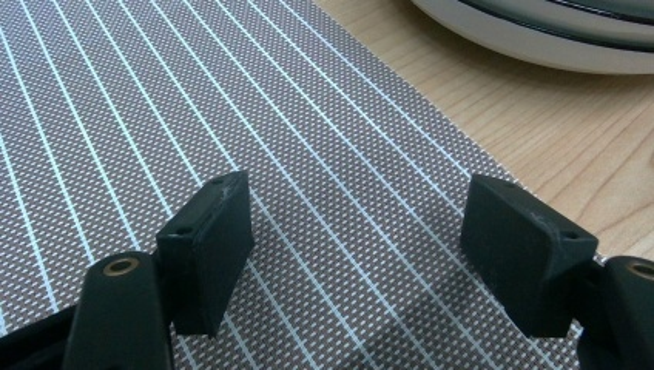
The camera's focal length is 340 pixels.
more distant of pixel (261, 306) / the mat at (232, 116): the mat at (232, 116)
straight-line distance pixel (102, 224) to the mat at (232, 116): 5.7 cm
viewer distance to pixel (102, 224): 10.7 cm
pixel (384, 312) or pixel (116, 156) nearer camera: pixel (384, 312)
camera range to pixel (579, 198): 11.3 cm
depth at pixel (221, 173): 11.6 cm
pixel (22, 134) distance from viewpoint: 12.4 cm
